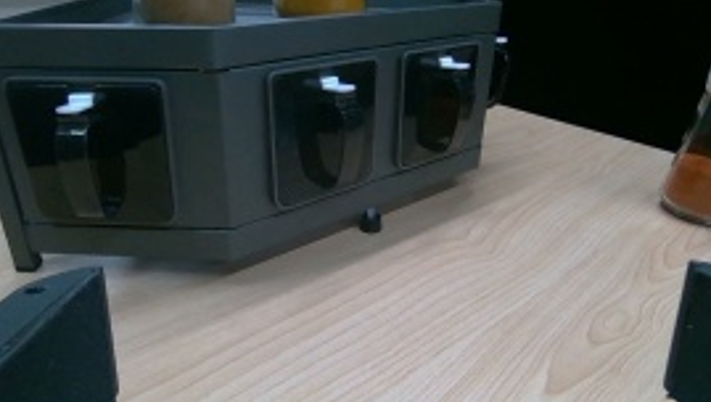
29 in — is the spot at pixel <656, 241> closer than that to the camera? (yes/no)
yes
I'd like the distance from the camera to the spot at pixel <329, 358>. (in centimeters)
33.9
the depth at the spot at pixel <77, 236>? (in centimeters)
38.2
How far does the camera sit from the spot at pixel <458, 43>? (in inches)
19.0
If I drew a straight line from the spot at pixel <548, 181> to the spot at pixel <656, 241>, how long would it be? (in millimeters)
155
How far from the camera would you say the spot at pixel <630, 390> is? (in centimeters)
33.3
